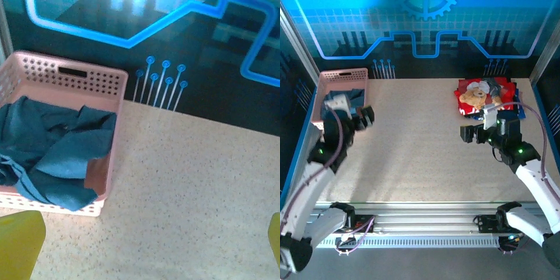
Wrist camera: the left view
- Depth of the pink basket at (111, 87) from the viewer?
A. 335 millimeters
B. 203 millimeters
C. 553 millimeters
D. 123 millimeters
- C
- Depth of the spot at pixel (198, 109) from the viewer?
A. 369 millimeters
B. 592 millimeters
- B
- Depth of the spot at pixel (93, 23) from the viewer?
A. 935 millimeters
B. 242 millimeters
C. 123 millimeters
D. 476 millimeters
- D
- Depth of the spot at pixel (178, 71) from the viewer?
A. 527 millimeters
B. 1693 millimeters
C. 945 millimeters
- A
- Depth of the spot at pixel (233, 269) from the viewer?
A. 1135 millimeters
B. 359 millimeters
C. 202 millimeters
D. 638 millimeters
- B
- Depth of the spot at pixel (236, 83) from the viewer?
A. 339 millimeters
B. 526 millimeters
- B
